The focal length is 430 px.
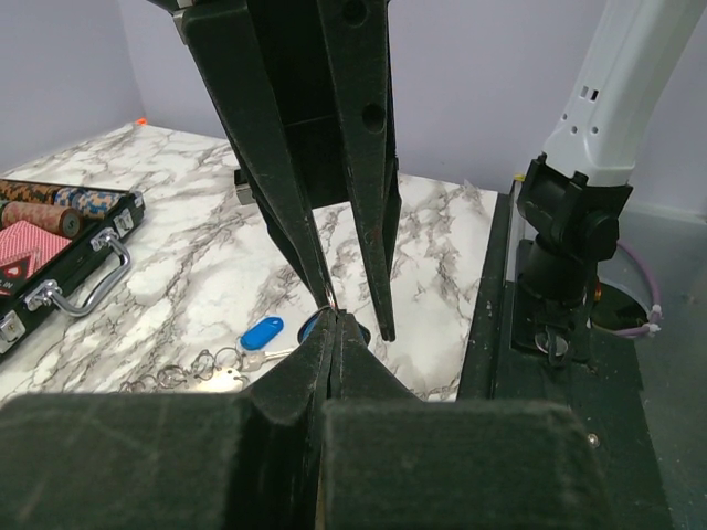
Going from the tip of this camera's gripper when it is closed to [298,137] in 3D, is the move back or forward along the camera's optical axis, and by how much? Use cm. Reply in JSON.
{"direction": "forward", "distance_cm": 2.7}

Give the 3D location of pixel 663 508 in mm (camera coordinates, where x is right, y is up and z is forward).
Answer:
(210, -163, 292)

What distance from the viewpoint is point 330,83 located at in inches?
6.38

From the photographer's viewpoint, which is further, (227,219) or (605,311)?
(227,219)

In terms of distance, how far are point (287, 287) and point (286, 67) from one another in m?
0.33

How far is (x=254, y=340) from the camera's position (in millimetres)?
394

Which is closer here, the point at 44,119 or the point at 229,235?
the point at 229,235

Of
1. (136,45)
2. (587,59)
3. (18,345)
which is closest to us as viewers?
(587,59)

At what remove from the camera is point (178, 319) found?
0.41 meters

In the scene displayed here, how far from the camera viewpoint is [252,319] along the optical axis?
1.383 feet

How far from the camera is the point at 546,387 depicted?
0.37 metres

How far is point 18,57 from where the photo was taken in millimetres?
641

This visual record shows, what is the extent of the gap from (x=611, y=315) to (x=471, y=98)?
392mm

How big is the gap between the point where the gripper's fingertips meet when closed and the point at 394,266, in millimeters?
361

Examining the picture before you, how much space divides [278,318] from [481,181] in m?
0.47

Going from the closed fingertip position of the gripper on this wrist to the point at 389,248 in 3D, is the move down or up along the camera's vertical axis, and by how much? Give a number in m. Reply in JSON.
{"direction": "up", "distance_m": 0.027}

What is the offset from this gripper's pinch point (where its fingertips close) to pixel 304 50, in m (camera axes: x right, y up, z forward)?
(-0.012, 0.096, 0.001)

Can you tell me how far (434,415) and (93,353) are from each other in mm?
421

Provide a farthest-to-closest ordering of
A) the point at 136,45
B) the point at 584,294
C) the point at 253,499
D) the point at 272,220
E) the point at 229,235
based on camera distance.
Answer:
the point at 136,45 → the point at 229,235 → the point at 584,294 → the point at 272,220 → the point at 253,499

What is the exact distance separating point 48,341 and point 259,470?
43.0 cm

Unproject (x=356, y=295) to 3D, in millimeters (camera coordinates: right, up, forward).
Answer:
(0, -27, 460)

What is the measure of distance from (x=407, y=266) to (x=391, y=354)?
14.1cm

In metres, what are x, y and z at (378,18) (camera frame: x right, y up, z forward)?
(0.007, 0.079, 0.134)

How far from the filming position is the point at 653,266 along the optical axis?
53.0 cm

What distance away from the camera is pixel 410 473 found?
0.099 ft

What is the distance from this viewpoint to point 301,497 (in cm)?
6.2

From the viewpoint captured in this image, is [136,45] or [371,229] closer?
[371,229]
